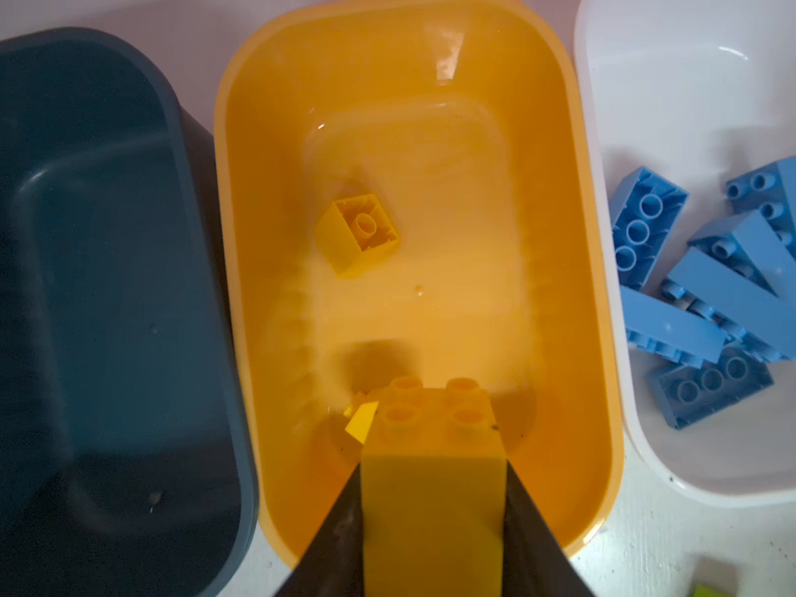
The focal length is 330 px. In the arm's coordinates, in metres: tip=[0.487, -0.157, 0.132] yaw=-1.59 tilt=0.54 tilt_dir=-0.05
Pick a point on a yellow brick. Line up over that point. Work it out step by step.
Yellow brick: at (432, 496)
Where the gripper would land: (423, 485)
Error right in the picture ~ 0.001 m
Error up in the picture ~ 0.009 m (as if seen from straight overhead; perspective puts the point's pixel below the landing spot)
Picture right, in the arm's axes = (cos(yaw), sin(yaw)) = (cos(-1.59), sin(-1.59)) = (-0.019, -1.000)
Picture up, in the arm's axes = (-sin(yaw), cos(yaw)) = (1.000, -0.019)
Move = error right * picture right + error up * picture up = 0.001 * (-0.019, -1.000) + 0.009 * (1.000, -0.019) = (0.009, -0.001) m
Target = tip + move = (0.487, -0.157) + (0.009, -0.001) = (0.496, -0.158) m
Length of the move = sqrt(0.009**2 + (-0.001)**2) = 0.009 m
Already lined up (within 0.02 m)? 0.009 < 0.02, so yes
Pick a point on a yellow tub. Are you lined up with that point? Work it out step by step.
Yellow tub: at (266, 207)
Where the gripper would land: (423, 485)
Error right in the picture ~ -0.080 m
Error up in the picture ~ 0.099 m
Picture right, in the arm's axes = (cos(yaw), sin(yaw)) = (cos(-1.59), sin(-1.59)) = (-0.019, -1.000)
Picture up, in the arm's axes = (-sin(yaw), cos(yaw)) = (1.000, -0.019)
Move = error right * picture right + error up * picture up = -0.080 * (-0.019, -1.000) + 0.099 * (1.000, -0.019) = (0.101, 0.078) m
Target = tip + move = (0.487, -0.157) + (0.101, 0.078) = (0.588, -0.079) m
Length of the move = sqrt(0.101**2 + 0.078**2) = 0.128 m
Lined up (within 0.02 m)? 0.128 >= 0.02, so no
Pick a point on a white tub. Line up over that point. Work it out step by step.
White tub: at (670, 77)
Where the gripper would land: (423, 485)
Error right in the picture ~ 0.160 m
Error up in the picture ~ 0.186 m
Picture right, in the arm's axes = (cos(yaw), sin(yaw)) = (cos(-1.59), sin(-1.59)) = (-0.019, -1.000)
Picture up, in the arm's axes = (-sin(yaw), cos(yaw)) = (1.000, -0.019)
Move = error right * picture right + error up * picture up = 0.160 * (-0.019, -1.000) + 0.186 * (1.000, -0.019) = (0.183, -0.164) m
Target = tip + move = (0.487, -0.157) + (0.183, -0.164) = (0.670, -0.321) m
Length of the move = sqrt(0.183**2 + (-0.164)**2) = 0.246 m
Already lined up (within 0.02 m)? 0.246 >= 0.02, so no
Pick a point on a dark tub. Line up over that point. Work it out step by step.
Dark tub: at (101, 259)
Where the gripper would land: (423, 485)
Error right in the picture ~ -0.199 m
Error up in the picture ~ 0.081 m
Picture right, in the arm's axes = (cos(yaw), sin(yaw)) = (cos(-1.59), sin(-1.59)) = (-0.019, -1.000)
Picture up, in the arm's axes = (-sin(yaw), cos(yaw)) = (1.000, -0.019)
Move = error right * picture right + error up * picture up = -0.199 * (-0.019, -1.000) + 0.081 * (1.000, -0.019) = (0.085, 0.197) m
Target = tip + move = (0.487, -0.157) + (0.085, 0.197) = (0.572, 0.040) m
Length of the move = sqrt(0.085**2 + 0.197**2) = 0.215 m
Already lined up (within 0.02 m)? 0.215 >= 0.02, so no
